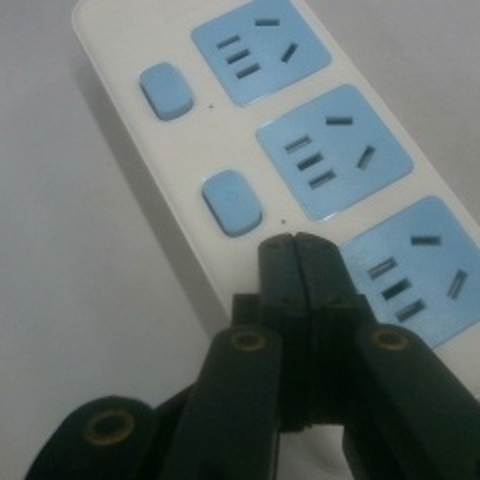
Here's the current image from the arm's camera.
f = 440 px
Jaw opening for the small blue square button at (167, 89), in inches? 0.5 inches wide.
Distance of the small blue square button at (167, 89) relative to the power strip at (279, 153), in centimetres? Estimated: 3.8 centimetres.
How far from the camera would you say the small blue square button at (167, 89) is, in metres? It's 0.127 metres away.
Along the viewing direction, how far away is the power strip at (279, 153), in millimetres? It's roughly 122 millimetres from the lens.
